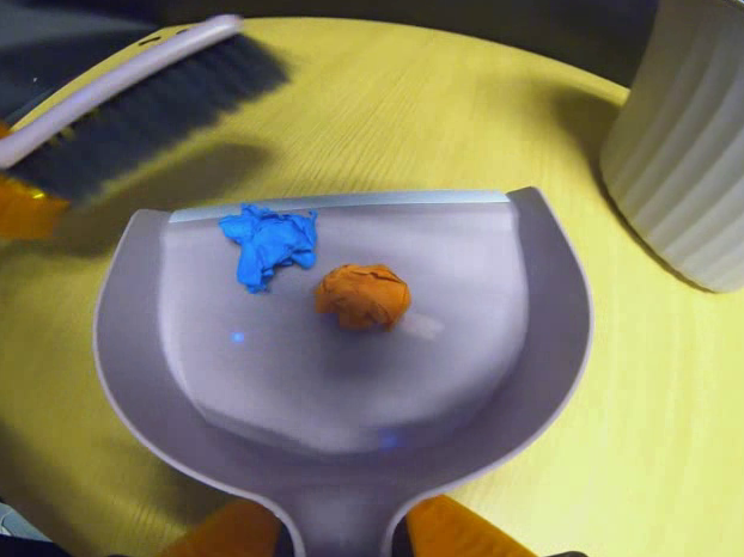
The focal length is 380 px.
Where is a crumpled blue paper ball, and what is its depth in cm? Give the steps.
Location: (267, 244)
Endpoints: (240, 252), (315, 228)
Size in pixels = sqrt((315 - 240)^2 + (252 - 228)^2) = 79 px
Physical size: about 3.6 cm
Distance = focal length * physical size / size in pixels = 380 * 3.6 / 79 = 17.3 cm
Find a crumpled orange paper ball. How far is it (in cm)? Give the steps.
Location: (363, 295)
Endpoints: (315, 298), (410, 298)
Size in pixels = 410 - 315 = 95 px
Physical size: about 3.8 cm
Distance = focal length * physical size / size in pixels = 380 * 3.8 / 95 = 15.2 cm
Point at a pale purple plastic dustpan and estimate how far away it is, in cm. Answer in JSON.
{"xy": [341, 398], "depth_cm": 14.4}
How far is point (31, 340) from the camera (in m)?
0.18
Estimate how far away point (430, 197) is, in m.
0.16
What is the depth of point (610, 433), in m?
0.14
